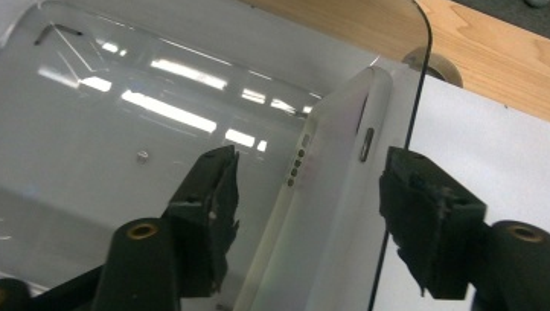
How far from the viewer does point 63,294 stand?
0.210ft

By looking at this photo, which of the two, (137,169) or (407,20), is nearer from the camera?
(137,169)

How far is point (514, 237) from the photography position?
2.57 inches

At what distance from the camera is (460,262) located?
7.4 cm

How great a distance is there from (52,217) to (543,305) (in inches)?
8.42

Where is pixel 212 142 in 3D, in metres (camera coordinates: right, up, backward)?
(-0.039, 0.008, -0.207)

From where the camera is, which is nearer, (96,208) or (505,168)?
(96,208)

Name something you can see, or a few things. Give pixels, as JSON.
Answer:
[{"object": "phone case", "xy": [328, 201]}, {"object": "clear box", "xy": [108, 125]}]

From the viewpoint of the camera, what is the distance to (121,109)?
0.206m

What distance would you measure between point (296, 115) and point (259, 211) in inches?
2.66

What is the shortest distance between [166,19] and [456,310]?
265mm

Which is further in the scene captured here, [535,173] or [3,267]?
[535,173]

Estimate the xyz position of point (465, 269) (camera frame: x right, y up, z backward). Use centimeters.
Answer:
(4.3, -2.6, -7.5)

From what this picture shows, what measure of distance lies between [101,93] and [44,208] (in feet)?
0.244

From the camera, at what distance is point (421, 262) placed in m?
0.079

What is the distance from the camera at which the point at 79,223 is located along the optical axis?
185mm

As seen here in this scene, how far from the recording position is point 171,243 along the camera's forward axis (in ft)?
0.221

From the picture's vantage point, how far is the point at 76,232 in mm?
184
